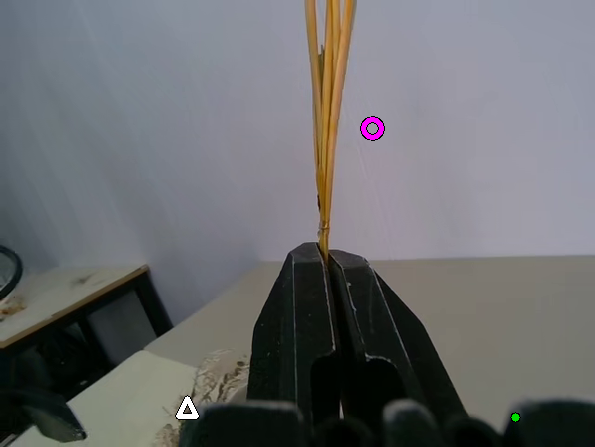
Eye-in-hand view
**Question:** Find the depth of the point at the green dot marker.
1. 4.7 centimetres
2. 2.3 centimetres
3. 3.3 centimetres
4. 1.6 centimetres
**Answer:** 1.

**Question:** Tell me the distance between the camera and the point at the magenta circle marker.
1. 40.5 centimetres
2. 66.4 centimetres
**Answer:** 2.

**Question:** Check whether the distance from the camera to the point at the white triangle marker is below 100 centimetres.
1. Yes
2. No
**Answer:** 1.

